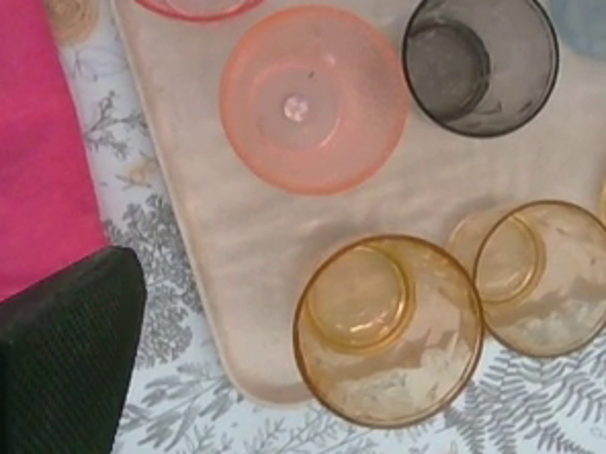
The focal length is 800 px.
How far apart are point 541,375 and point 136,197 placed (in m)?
0.244

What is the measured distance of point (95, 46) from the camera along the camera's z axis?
1.348 feet

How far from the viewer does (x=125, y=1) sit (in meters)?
0.407

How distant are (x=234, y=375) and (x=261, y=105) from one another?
141 mm

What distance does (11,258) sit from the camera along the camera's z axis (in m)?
0.384

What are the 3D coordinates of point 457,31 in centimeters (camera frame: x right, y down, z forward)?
(8.4, -10.6, 42.1)

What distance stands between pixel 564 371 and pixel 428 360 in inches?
4.21

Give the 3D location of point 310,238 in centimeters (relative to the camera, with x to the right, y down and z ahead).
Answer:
(0.5, 0.5, 42.9)

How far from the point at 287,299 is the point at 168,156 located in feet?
0.318

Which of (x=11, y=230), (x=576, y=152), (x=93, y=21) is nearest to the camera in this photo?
(x=11, y=230)

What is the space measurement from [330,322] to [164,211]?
0.341 ft

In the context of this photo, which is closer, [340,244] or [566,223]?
[566,223]

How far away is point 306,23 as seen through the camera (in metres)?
0.333

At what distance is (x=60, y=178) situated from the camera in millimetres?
386

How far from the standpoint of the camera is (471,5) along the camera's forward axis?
385mm

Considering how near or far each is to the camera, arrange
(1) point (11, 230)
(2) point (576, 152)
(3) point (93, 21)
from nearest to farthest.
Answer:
(1) point (11, 230) < (3) point (93, 21) < (2) point (576, 152)

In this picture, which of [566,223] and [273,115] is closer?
[566,223]

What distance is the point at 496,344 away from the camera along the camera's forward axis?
0.449 meters

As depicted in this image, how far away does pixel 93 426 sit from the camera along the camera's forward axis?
0.130 meters

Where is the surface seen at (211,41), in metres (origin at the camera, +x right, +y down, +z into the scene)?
(-0.046, -0.096, 0.413)

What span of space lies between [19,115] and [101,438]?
0.280m

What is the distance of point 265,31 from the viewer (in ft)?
1.071
